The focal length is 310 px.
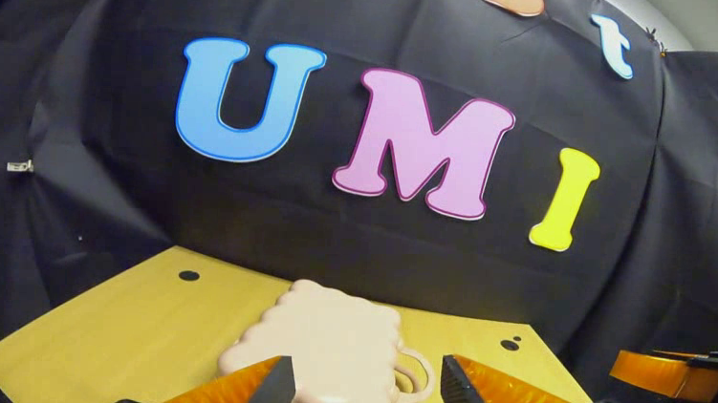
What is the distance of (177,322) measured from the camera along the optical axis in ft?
1.58

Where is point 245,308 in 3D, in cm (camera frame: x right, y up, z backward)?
(-25.0, -25.8, -59.9)

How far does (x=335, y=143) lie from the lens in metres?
0.63

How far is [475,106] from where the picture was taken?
23.76 inches

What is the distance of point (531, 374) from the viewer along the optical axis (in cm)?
53.4

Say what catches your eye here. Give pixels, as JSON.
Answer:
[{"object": "suitcase", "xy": [323, 355]}]

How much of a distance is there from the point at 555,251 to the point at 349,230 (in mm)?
539

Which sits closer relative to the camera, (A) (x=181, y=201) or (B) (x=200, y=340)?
(B) (x=200, y=340)

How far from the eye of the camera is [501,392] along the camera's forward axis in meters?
0.09

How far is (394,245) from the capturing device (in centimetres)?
69.2

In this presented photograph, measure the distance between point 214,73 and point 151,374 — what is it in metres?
0.68

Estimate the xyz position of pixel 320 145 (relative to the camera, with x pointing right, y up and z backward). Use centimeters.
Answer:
(-8.0, 13.3, -63.4)

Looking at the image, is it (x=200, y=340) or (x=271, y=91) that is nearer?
(x=200, y=340)

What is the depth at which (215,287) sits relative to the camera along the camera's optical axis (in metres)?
0.64

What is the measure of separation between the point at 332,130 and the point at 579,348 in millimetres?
1076

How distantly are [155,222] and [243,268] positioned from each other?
30.0 centimetres

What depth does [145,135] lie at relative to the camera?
0.62 metres

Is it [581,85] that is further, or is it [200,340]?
[581,85]
